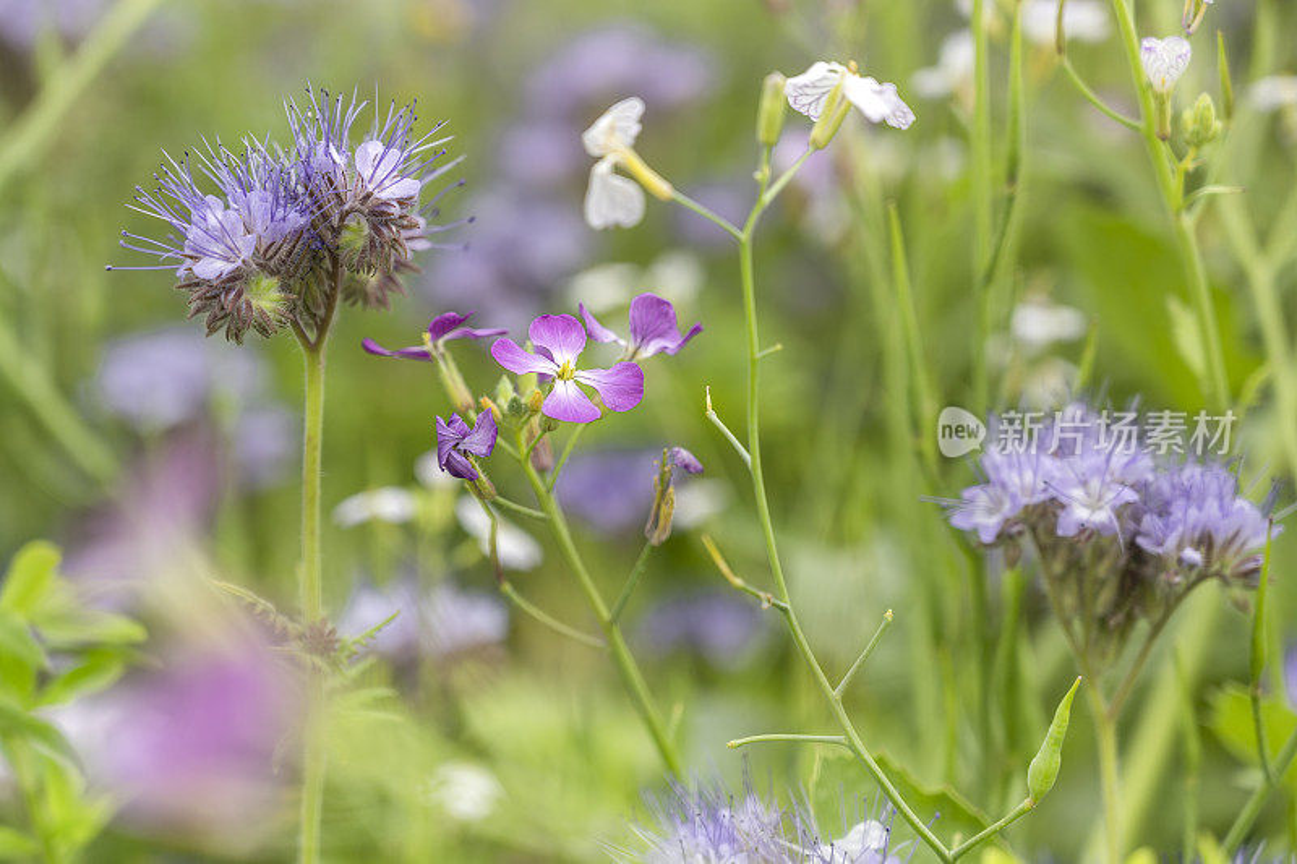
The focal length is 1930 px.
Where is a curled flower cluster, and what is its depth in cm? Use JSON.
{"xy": [294, 219], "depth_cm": 26.5}
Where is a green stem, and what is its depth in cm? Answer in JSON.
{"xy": [607, 621], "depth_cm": 29.4}
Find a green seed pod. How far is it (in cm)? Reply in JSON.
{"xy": [1051, 749], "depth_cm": 25.6}
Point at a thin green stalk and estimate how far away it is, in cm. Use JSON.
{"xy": [769, 526], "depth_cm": 26.6}
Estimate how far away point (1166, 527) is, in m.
0.287
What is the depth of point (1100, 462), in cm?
28.8
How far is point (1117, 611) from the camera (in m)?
0.298
